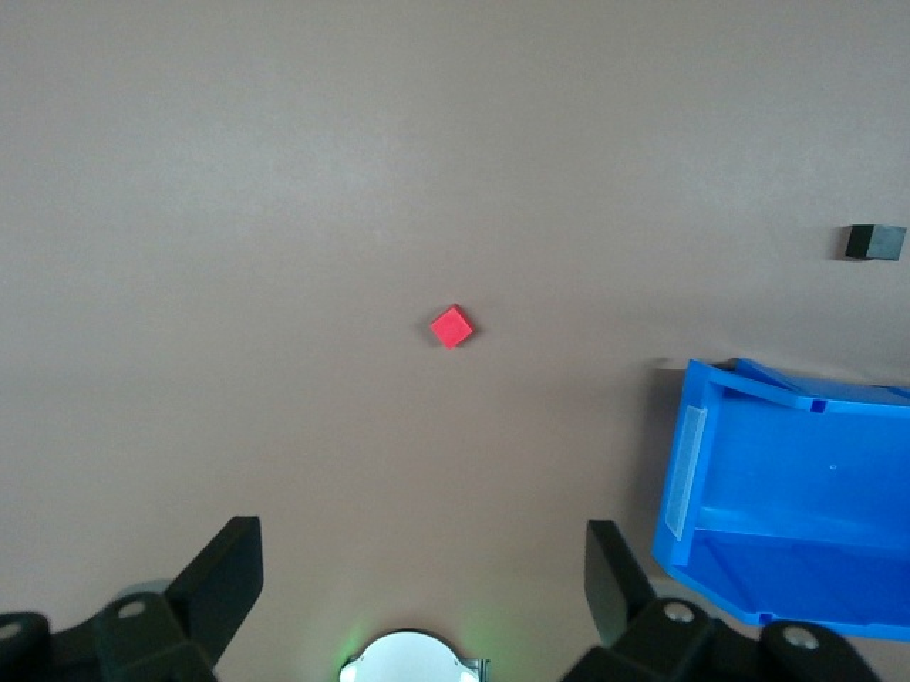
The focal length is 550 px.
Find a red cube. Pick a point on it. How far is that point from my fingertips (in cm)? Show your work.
Where the fingertips would meet: at (424, 555), depth ≈ 16.4 cm
Red cube: at (452, 327), depth ≈ 61.2 cm
Ahead = object depth − fingertip depth = 61.2 − 16.4 = 44.8 cm
Right of the fingertips ≈ 0.3 cm
Down from the fingertips ≈ -8.4 cm
Straight-line distance = √(ahead² + right² + down²) = √(44.8² + 0.3² + (-8.4)²) = 45.6 cm
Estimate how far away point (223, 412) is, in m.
0.663
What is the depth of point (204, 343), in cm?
64.7
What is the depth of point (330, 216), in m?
0.611
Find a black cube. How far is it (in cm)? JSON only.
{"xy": [873, 240], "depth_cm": 57.1}
